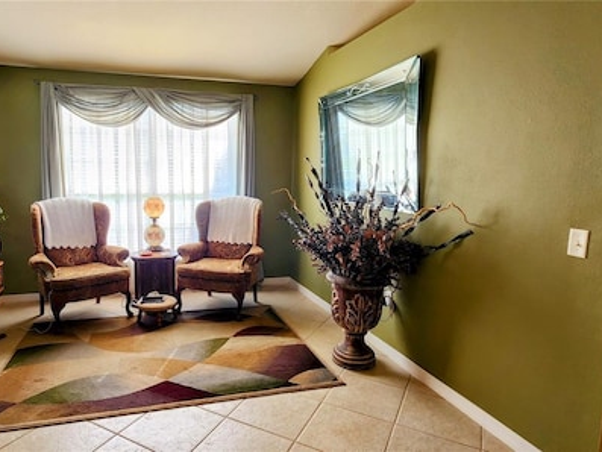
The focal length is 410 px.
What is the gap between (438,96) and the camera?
2539 millimetres

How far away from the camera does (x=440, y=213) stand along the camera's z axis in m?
2.55

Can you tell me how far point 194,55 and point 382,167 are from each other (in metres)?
2.09

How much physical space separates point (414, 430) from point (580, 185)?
1.37 m

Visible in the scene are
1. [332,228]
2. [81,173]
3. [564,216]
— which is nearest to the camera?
[564,216]

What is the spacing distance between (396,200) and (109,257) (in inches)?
102

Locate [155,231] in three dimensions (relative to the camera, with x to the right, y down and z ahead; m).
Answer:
(-1.43, 0.05, 3.80)

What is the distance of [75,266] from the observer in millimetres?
3509

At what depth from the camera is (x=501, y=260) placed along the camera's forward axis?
2.16 metres

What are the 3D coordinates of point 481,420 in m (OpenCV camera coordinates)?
(0.93, 1.02, 2.27)

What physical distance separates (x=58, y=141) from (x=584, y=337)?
4.21m

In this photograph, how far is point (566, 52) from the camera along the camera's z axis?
6.03 feet

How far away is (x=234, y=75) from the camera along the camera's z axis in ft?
13.9

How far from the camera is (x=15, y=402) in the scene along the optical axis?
6.89 ft

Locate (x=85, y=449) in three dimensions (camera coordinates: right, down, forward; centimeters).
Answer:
(-102, 105, 180)

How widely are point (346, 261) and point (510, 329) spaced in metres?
0.92

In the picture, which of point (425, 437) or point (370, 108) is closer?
point (425, 437)

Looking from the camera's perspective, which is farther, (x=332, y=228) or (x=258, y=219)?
(x=258, y=219)

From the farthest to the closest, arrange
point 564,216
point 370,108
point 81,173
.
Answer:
point 81,173 → point 370,108 → point 564,216

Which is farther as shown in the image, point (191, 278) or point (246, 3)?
point (191, 278)

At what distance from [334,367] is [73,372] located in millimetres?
1722

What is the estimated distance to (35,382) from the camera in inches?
91.5

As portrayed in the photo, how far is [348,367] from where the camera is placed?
9.12 feet
